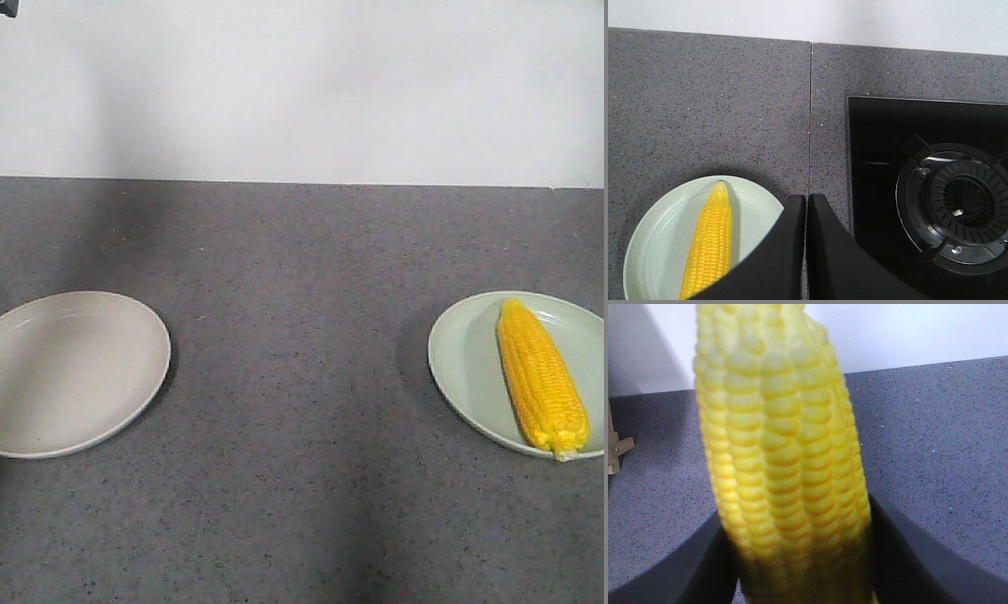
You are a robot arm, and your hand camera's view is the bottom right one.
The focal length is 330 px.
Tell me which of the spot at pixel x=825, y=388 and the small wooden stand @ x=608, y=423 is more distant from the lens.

small wooden stand @ x=608, y=423

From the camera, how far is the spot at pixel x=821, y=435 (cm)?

8.3

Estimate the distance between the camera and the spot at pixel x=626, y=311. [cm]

45.2

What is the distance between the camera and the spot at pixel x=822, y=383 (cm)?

8.1

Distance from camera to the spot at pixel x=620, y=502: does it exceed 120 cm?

no

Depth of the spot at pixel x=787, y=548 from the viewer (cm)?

9.1

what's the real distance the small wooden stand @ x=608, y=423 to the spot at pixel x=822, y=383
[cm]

53.0

